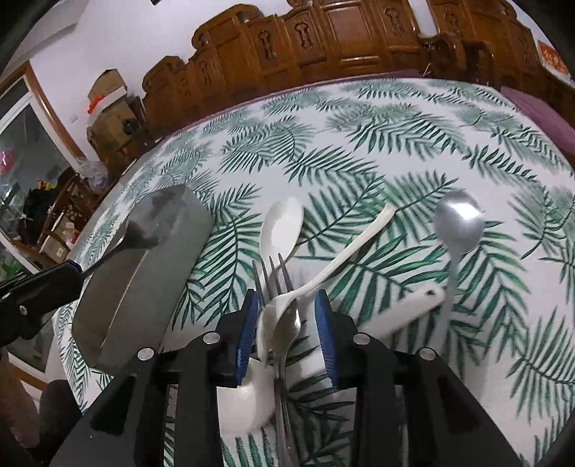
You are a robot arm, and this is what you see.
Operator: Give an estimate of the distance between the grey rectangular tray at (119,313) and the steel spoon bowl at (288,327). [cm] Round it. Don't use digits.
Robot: thirteen centimetres
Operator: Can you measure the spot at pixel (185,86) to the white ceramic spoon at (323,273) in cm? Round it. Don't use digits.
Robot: one hundred seventy-four centimetres
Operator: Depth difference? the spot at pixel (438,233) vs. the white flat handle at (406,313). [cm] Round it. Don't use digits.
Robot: two centimetres
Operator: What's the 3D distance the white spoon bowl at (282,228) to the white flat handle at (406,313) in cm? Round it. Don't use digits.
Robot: twelve centimetres
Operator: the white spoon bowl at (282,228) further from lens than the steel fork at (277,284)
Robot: yes
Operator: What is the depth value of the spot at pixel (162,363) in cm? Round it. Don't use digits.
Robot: six centimetres
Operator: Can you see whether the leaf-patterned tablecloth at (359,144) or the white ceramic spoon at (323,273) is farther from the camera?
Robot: the leaf-patterned tablecloth
